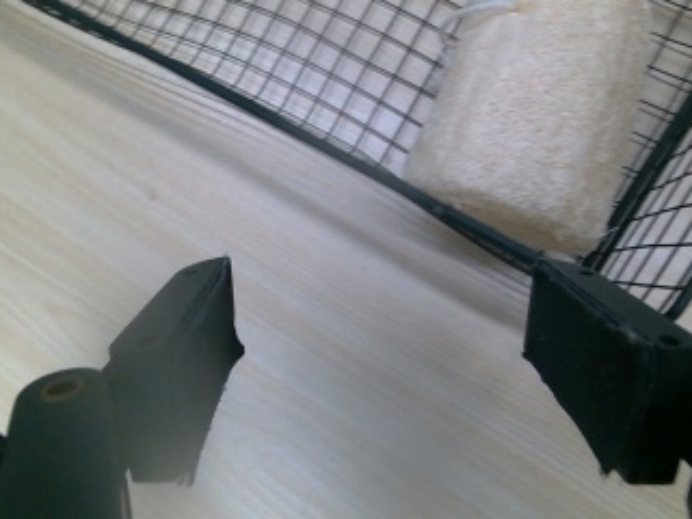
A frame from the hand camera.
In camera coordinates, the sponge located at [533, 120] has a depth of 13.2 cm.
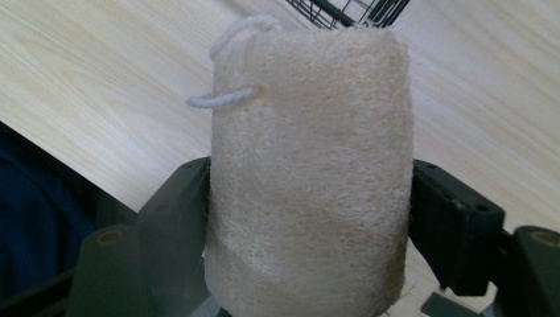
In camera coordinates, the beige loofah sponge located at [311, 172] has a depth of 6.9 cm.
